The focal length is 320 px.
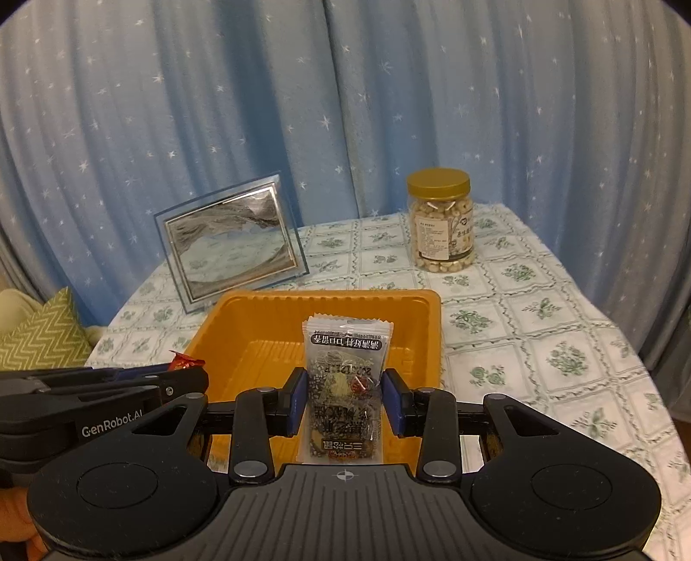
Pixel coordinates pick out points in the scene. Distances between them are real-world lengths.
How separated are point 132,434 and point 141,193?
853 mm

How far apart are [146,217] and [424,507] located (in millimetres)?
923

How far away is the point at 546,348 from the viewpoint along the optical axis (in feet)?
1.041

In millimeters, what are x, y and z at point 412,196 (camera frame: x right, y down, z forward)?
(98, -147, 445)

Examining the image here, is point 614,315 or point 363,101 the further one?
point 614,315

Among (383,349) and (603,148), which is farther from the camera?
(603,148)

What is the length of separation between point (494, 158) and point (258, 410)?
27.57 inches

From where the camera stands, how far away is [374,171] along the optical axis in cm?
65.6

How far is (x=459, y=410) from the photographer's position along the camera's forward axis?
8.6cm

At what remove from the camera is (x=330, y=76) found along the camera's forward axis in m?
0.520

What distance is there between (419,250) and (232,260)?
0.289 metres

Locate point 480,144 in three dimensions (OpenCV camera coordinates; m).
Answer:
(0.287, -0.326, 0.587)

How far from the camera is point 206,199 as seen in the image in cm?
45.5

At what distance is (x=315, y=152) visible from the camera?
608 millimetres

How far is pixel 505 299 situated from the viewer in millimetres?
397

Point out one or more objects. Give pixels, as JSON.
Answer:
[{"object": "red packet", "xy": [183, 360]}, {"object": "green zigzag cushion", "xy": [39, 341]}]

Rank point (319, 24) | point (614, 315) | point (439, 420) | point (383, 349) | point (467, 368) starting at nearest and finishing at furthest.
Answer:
point (439, 420)
point (383, 349)
point (467, 368)
point (319, 24)
point (614, 315)

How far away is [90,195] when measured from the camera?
2.177 feet
